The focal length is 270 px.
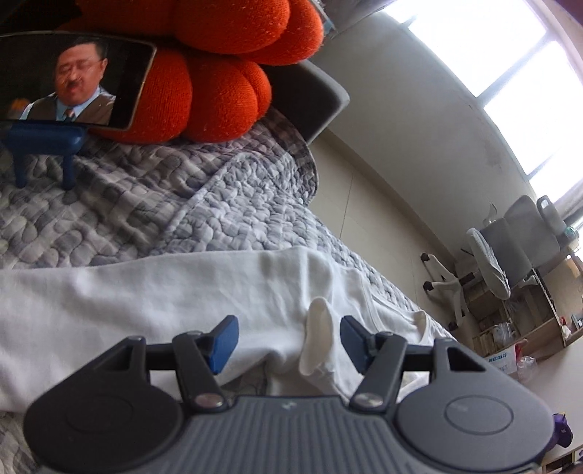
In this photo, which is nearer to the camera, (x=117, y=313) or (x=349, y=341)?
(x=349, y=341)

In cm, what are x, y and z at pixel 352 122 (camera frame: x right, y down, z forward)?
(47.5, -98.8, 179.0)

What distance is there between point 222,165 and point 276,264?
0.492ft

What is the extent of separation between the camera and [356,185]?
5.858 ft

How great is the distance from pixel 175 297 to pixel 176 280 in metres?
0.013

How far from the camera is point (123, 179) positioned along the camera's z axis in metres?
0.210

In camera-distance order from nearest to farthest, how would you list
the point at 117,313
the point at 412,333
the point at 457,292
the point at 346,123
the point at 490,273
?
the point at 117,313 → the point at 412,333 → the point at 490,273 → the point at 457,292 → the point at 346,123

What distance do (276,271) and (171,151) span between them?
17.4 cm

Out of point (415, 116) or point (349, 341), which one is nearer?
point (349, 341)

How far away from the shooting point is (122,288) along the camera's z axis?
161 mm

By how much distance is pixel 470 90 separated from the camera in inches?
54.83

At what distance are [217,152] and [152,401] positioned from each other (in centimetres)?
31.1

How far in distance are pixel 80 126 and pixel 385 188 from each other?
2.129 metres

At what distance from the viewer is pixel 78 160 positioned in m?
0.185

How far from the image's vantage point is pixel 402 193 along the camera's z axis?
2.009m

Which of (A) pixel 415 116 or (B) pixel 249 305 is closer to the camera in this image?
(B) pixel 249 305

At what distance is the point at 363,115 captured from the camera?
1.739 m

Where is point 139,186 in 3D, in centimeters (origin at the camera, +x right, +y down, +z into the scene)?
(-13.5, -6.4, 21.5)

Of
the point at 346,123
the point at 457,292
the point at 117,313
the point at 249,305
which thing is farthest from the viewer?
the point at 346,123

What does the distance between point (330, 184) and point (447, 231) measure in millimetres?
1269

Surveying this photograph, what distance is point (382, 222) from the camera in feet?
5.591

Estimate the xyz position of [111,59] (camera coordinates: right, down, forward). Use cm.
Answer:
(-13.7, -15.3, 13.5)

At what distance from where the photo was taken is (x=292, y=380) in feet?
0.628
